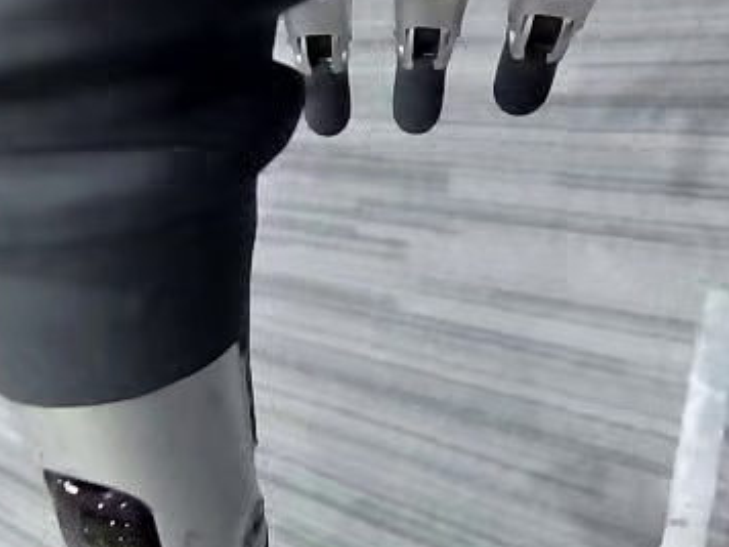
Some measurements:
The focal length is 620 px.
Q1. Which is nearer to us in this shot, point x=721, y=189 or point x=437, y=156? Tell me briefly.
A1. Of point x=721, y=189 and point x=437, y=156, the camera is closer to point x=721, y=189.

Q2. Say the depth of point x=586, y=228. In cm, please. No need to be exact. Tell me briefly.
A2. Along the camera's viewing axis, point x=586, y=228 is 58 cm out.

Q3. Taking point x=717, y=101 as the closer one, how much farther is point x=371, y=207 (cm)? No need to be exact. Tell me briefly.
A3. Measured from the camera, point x=371, y=207 sits behind point x=717, y=101 by 15 cm.

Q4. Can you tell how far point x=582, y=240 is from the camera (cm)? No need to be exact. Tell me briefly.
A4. From the viewpoint of this photo, point x=582, y=240 is 58 cm away.

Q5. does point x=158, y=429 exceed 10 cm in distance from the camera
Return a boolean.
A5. false

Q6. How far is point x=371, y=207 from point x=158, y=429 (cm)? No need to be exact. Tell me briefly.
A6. The Euclidean distance from point x=371, y=207 to point x=158, y=429 measures 64 cm.

